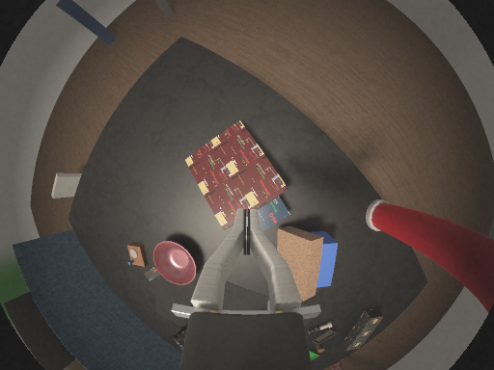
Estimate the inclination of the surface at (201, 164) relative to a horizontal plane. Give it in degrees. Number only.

9

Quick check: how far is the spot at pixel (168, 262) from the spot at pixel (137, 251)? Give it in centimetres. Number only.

12

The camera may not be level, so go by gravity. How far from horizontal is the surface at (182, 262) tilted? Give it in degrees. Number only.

1

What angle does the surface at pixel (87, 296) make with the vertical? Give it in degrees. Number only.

0

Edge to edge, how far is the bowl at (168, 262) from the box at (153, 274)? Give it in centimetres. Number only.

3

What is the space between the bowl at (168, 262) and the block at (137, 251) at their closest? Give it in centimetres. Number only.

8

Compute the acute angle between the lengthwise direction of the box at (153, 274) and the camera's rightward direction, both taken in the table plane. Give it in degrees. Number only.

38

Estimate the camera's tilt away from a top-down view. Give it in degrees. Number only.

6

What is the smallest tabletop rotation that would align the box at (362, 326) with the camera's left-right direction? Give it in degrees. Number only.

78

